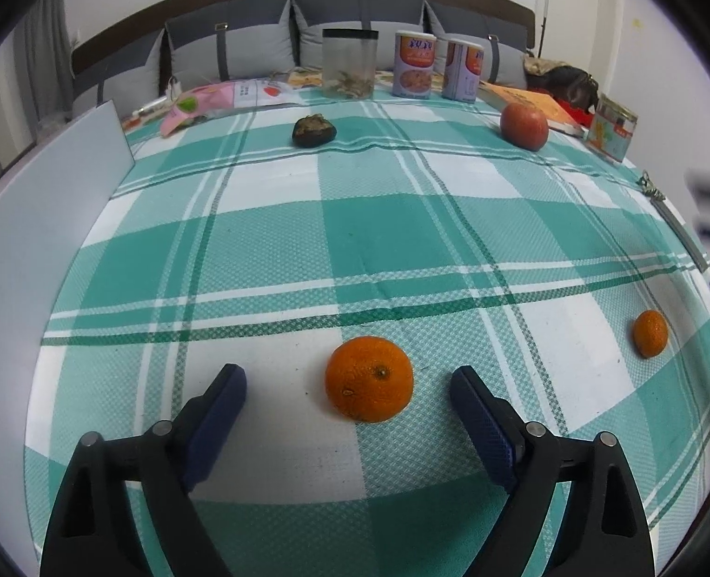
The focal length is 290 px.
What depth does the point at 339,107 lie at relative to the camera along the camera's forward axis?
1.084 ft

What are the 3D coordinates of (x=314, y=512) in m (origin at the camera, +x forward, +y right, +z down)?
(0.080, -0.014, 0.081)

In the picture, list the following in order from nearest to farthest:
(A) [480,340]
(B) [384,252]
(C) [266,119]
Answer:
(A) [480,340] < (B) [384,252] < (C) [266,119]

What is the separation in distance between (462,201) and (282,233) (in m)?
0.130

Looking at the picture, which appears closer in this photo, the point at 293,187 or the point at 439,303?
the point at 439,303

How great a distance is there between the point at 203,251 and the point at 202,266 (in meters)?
0.013

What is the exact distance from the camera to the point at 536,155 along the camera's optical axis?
10.90 inches

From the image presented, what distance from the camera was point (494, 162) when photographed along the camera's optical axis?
0.246 metres

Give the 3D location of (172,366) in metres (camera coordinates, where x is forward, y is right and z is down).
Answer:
(0.113, -0.087, 0.037)

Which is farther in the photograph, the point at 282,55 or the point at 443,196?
the point at 282,55

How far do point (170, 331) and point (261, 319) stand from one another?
5.1cm

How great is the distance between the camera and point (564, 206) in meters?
0.208

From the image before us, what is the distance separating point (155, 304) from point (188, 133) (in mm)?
305

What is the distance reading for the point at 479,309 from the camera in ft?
0.447

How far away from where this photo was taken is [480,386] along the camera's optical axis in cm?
9.3

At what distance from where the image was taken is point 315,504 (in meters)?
0.082

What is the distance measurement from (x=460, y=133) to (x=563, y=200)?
5.73 inches

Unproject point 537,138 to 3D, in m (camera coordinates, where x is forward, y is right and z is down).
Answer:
(0.266, 0.226, -0.184)

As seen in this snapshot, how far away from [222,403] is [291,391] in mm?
32

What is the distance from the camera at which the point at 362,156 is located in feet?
0.760

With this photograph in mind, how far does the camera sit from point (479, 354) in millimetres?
121

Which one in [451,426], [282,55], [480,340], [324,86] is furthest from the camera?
[282,55]

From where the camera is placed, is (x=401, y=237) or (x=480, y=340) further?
(x=401, y=237)
